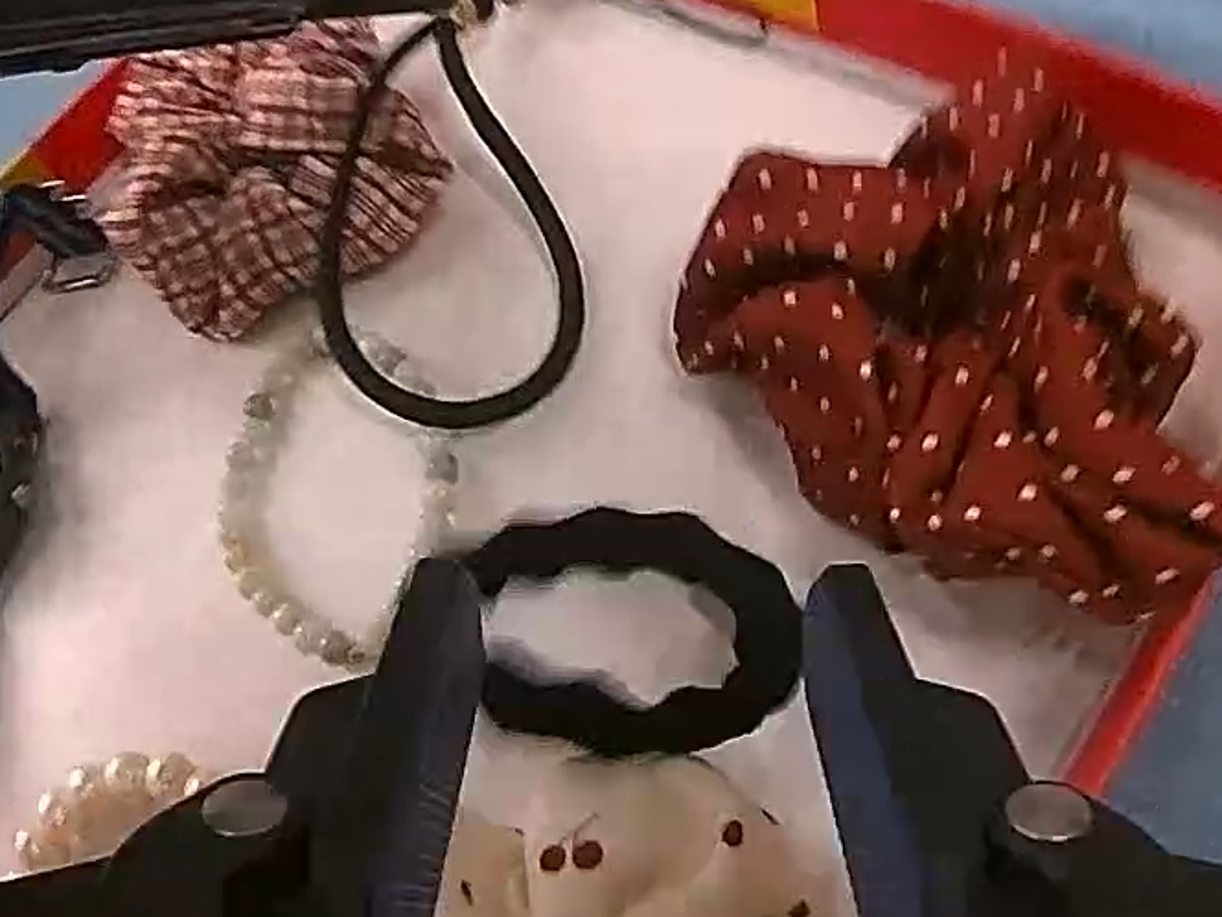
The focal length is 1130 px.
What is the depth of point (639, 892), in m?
0.14
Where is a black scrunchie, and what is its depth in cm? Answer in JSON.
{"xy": [691, 553], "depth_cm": 17.8}
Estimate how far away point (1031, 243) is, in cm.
16.1
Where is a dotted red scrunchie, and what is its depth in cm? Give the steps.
Pixel: (967, 369)
Endpoints: (788, 447), (1168, 305)
Size in the image = sqrt((1168 - 788)^2 + (447 - 305)^2) = 406 px
True size: about 6.0 cm
Depth = focal length * true size / size in the image = 1130 * 6.0 / 406 = 16.7 cm
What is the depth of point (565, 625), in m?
0.17
